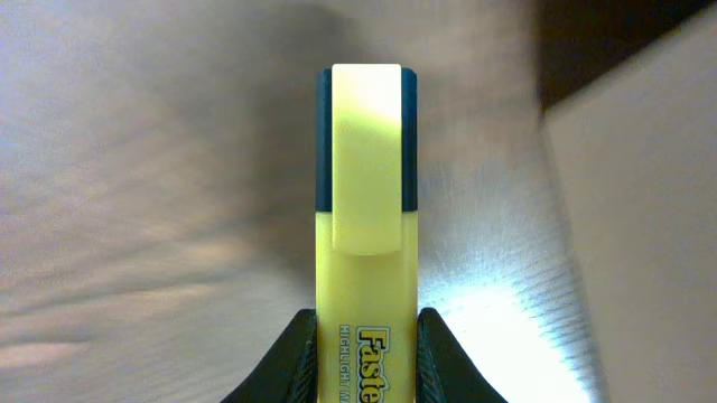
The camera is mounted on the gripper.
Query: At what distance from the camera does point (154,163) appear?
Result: ~15.6 cm
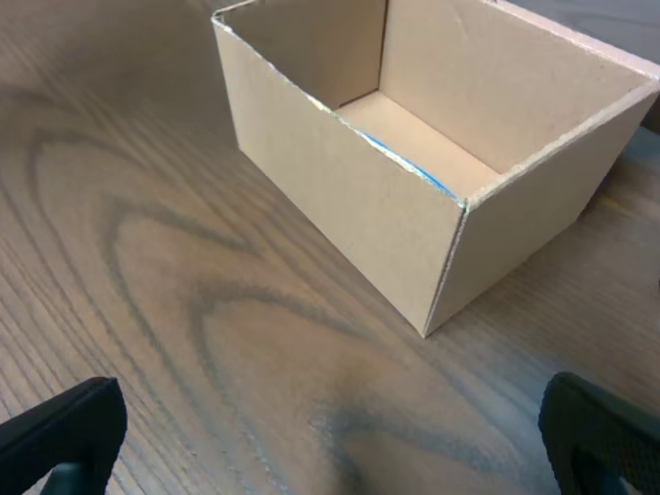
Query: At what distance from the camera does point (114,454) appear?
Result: ~9.4 cm
